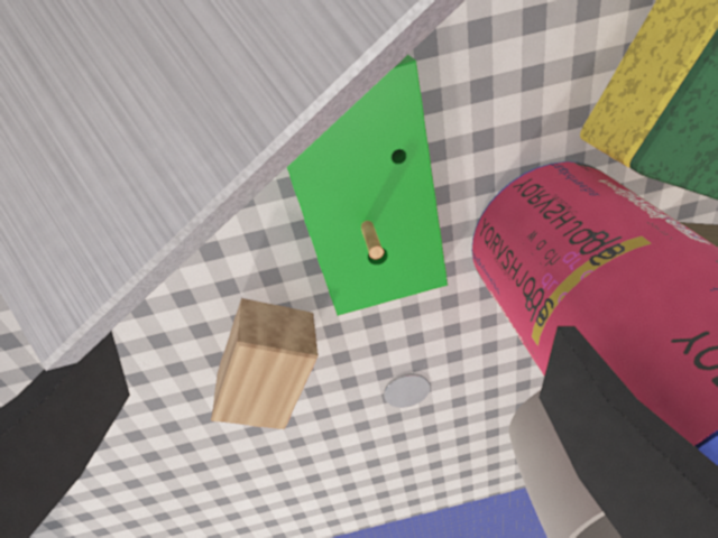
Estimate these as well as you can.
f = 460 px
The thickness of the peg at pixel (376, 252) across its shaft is 0.5cm.
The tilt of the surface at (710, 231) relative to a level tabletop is 90 deg.
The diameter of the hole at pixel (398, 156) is 0.6cm.
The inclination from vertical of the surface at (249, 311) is 0 deg.
